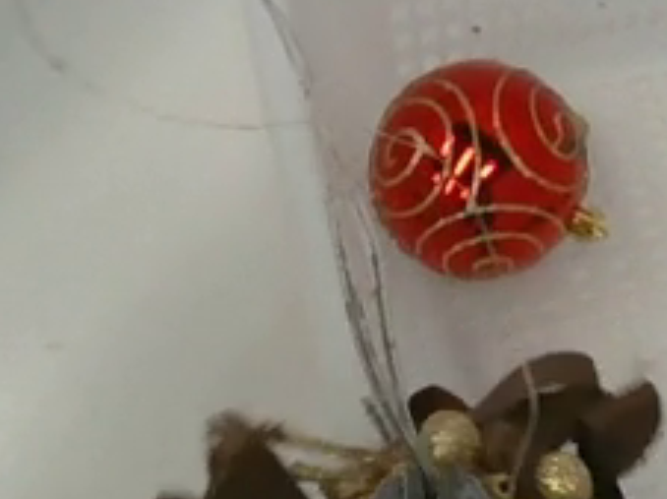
If this image were split down the middle into two tiles, which tile would hold the red bauble, left or right? Right
The red bauble should sit in the middle of the final image. Trimming is not allowed, only adding canvas: which side, left or right? Right
